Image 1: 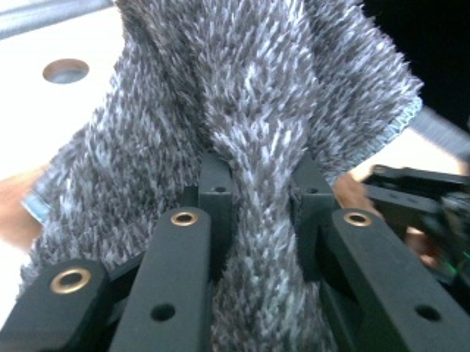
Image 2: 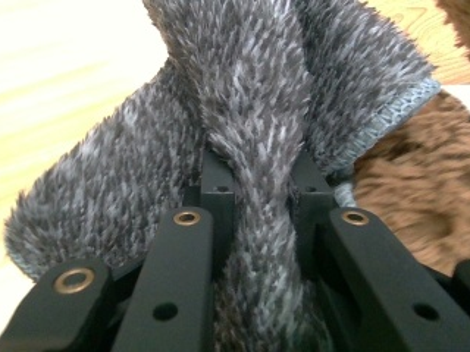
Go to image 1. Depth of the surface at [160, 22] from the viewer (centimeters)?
9.8 cm.
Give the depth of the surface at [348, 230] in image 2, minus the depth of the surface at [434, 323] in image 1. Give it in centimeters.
2.3 cm.
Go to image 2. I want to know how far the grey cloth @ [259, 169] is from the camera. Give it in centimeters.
8.7 cm.
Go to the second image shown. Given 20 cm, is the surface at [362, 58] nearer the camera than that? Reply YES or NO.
YES.
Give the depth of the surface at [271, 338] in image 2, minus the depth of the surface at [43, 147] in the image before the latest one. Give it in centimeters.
-20.4 cm.
